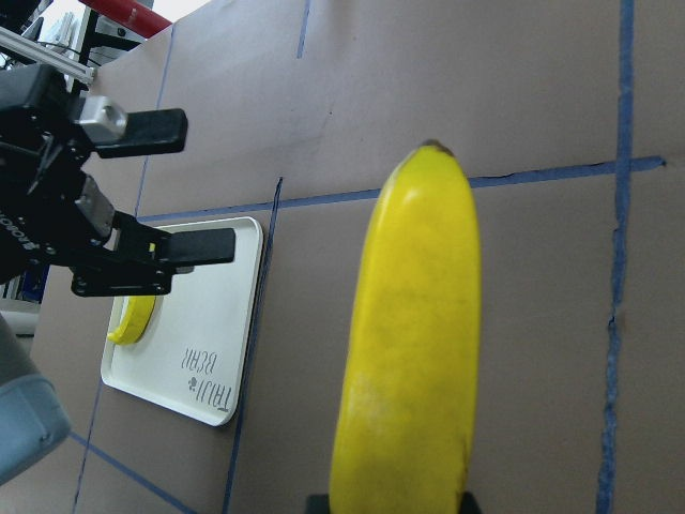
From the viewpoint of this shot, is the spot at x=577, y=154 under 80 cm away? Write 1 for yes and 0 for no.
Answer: 1
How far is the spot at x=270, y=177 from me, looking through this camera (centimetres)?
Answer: 65.7 cm
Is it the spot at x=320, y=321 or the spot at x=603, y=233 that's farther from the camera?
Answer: the spot at x=320, y=321
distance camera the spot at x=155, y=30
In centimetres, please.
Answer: 115.2 cm
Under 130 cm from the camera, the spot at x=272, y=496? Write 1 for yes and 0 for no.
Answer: 1
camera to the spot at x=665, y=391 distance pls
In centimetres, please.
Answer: 32.2 cm
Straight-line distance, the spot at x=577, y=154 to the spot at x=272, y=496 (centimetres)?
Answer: 45.3 cm
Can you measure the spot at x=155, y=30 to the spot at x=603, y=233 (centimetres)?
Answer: 112.8 cm
